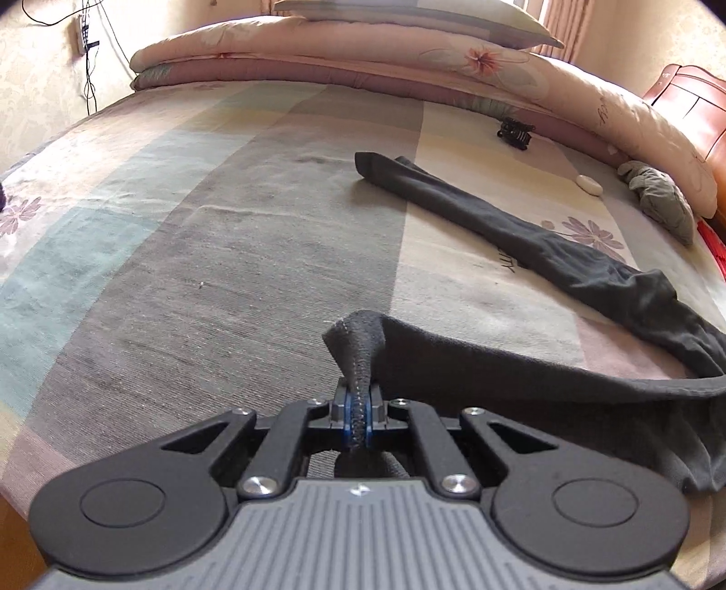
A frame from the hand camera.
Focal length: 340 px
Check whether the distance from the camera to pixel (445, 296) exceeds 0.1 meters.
Yes
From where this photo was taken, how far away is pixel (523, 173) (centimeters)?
48.0 centimeters
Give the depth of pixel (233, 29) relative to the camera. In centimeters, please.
62.8 centimeters
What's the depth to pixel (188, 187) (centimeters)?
33.7 centimeters
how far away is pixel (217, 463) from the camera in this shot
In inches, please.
2.6 inches
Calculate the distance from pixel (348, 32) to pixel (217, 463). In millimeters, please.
877 millimeters
